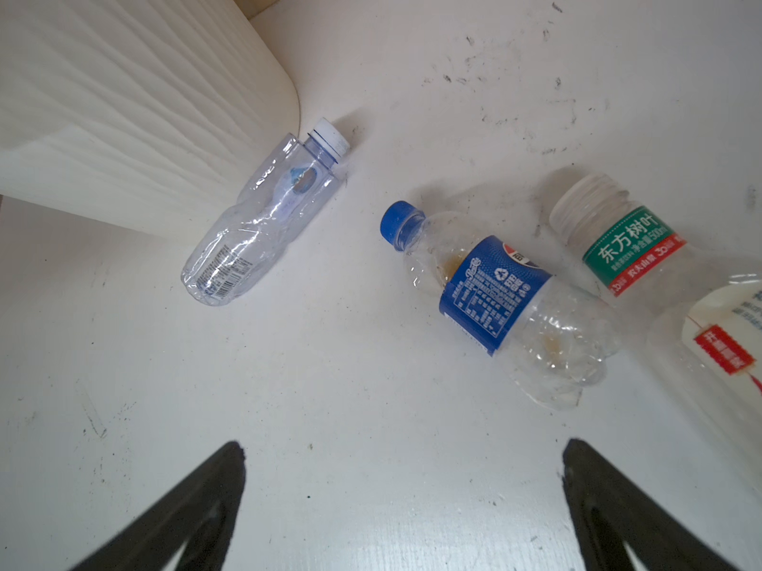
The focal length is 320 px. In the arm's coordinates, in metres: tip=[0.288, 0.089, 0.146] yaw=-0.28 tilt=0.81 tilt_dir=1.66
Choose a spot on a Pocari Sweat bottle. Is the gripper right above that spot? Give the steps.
Pocari Sweat bottle: at (293, 183)
Going straight down, the gripper lands at: (474, 416)
Offset right in the image ≈ -0.130 m
Offset up in the image ≈ 0.167 m
Image right, in the arm's axes = (cos(yaw), sin(yaw)) = (cos(-0.28), sin(-0.28)) = (0.961, -0.276)
Image up, in the arm's axes = (-sin(yaw), cos(yaw)) = (0.276, 0.961)
Move = offset right * image right + offset up * image up = -0.130 * (0.961, -0.276) + 0.167 * (0.276, 0.961) = (-0.079, 0.196) m
Goal = tip + move = (0.288, 0.089) + (-0.079, 0.196) = (0.209, 0.285) m
Distance to move = sqrt((-0.079)^2 + 0.196^2) = 0.211 m
Lined up (within 0.02 m)? 0.211 >= 0.02, so no
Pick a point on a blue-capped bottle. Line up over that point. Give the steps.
Blue-capped bottle: at (537, 322)
Going straight down, the gripper lands at: (474, 416)
Offset right in the image ≈ 0.044 m
Offset up in the image ≈ 0.049 m
Image right, in the arm's axes = (cos(yaw), sin(yaw)) = (cos(-0.28), sin(-0.28)) = (0.961, -0.276)
Image up, in the arm's axes = (-sin(yaw), cos(yaw)) = (0.276, 0.961)
Move = offset right * image right + offset up * image up = 0.044 * (0.961, -0.276) + 0.049 * (0.276, 0.961) = (0.056, 0.035) m
Goal = tip + move = (0.288, 0.089) + (0.056, 0.035) = (0.344, 0.124) m
Distance to move = sqrt(0.056^2 + 0.035^2) = 0.066 m
Lined up before moving (within 0.02 m)? 0.066 >= 0.02, so no
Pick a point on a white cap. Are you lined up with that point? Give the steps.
White cap: at (325, 133)
Going straight down, the gripper lands at: (474, 416)
Offset right in the image ≈ -0.103 m
Offset up in the image ≈ 0.205 m
Image right, in the arm's axes = (cos(yaw), sin(yaw)) = (cos(-0.28), sin(-0.28)) = (0.961, -0.276)
Image up, in the arm's axes = (-sin(yaw), cos(yaw)) = (0.276, 0.961)
Move = offset right * image right + offset up * image up = -0.103 * (0.961, -0.276) + 0.205 * (0.276, 0.961) = (-0.042, 0.225) m
Goal = tip + move = (0.288, 0.089) + (-0.042, 0.225) = (0.246, 0.314) m
Distance to move = sqrt((-0.042)^2 + 0.225^2) = 0.229 m
Lined up (within 0.02 m)? 0.229 >= 0.02, so no
